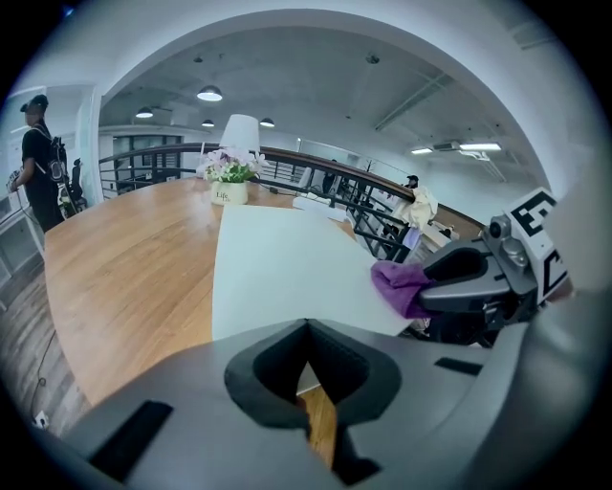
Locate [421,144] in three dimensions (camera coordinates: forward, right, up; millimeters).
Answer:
(3821, 4349, 3808)

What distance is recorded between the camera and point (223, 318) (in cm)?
11.4

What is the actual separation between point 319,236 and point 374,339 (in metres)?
0.20

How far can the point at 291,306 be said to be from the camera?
5.21 inches

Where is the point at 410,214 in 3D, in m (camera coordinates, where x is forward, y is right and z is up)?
(0.842, 0.724, 0.219)

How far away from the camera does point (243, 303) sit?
0.13 metres

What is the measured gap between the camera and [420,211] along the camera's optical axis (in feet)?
2.64

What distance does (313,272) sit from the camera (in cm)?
16.8

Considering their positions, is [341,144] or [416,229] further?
[341,144]

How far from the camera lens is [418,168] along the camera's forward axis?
14.717ft

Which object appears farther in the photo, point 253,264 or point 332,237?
point 332,237

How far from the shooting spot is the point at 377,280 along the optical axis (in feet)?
0.55

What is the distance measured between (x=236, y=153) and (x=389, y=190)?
919 millimetres

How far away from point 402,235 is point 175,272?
1.32m

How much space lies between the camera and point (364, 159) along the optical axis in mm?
4807

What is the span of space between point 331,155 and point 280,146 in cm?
206.2

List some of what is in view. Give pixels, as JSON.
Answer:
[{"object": "person", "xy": [41, 164]}]

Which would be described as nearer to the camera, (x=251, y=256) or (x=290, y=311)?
(x=290, y=311)
